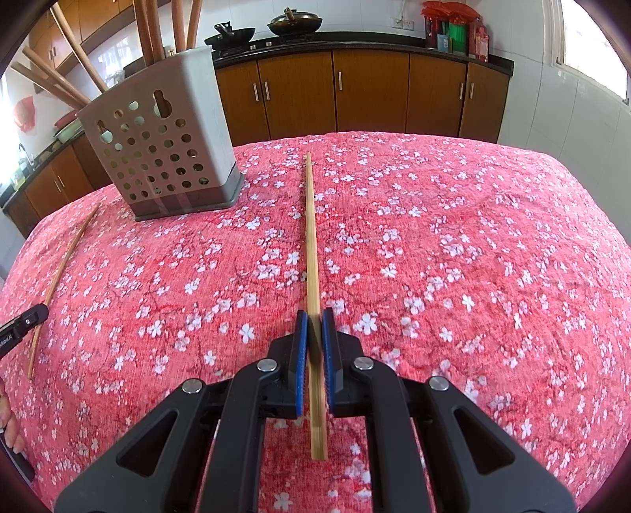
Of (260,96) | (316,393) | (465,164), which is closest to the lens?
(316,393)

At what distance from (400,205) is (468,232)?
0.204ft

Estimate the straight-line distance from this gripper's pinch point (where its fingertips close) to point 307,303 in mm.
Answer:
13

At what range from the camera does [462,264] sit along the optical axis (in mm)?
148

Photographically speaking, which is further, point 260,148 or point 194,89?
point 260,148

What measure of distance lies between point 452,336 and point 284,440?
0.339ft

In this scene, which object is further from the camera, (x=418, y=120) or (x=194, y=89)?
(x=418, y=120)

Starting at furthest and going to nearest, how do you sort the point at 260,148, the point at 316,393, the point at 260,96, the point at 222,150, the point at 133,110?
1. the point at 260,96
2. the point at 260,148
3. the point at 222,150
4. the point at 133,110
5. the point at 316,393

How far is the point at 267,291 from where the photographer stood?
148 mm

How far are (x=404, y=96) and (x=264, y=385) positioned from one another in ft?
4.868

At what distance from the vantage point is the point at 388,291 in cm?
14.0

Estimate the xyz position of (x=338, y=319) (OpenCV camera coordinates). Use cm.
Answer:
(1.3, 3.5, 13.1)

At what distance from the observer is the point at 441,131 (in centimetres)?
124.3

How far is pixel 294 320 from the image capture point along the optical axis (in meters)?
0.134

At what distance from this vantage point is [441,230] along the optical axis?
0.171 meters

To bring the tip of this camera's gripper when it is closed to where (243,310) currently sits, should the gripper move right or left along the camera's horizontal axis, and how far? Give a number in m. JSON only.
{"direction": "left", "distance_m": 0.044}

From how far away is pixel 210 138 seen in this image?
0.533 feet

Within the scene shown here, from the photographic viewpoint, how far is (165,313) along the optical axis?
0.140 meters

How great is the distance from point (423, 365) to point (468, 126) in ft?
5.568

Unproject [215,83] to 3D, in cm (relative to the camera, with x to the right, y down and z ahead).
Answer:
(-8.4, -14.7, 15.5)

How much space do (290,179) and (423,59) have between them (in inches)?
53.19

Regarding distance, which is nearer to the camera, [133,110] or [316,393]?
[316,393]

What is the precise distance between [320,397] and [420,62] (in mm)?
1503

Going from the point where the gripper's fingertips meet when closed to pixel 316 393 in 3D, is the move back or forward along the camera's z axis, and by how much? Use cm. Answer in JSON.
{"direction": "back", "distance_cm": 2.6}

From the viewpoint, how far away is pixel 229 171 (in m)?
0.207

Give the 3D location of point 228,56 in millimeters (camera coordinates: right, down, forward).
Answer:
(-503, -1159, 984)

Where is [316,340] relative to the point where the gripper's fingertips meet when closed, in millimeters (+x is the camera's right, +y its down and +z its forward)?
(0, 6, -9)
